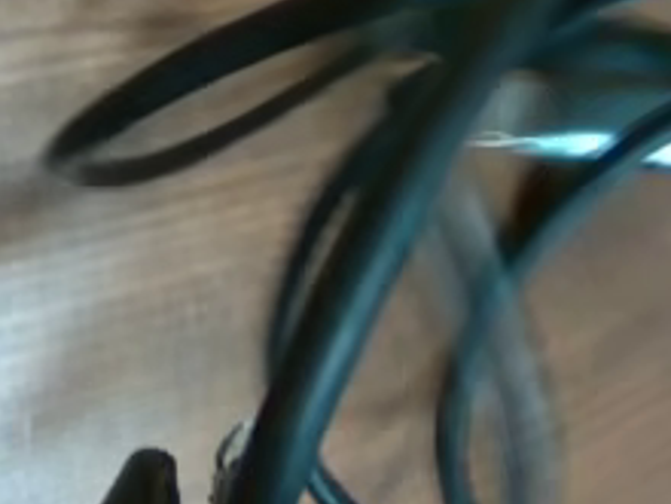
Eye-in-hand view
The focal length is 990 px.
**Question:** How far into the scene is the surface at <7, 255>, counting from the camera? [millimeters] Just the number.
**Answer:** 188

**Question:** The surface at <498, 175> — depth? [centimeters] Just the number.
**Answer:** 24.8

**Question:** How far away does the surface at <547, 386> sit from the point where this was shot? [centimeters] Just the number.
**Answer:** 29.8

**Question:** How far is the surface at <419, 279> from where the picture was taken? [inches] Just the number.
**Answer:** 9.2

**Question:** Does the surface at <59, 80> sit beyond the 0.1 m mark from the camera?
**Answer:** yep

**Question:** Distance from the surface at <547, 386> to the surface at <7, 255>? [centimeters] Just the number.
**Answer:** 16.9

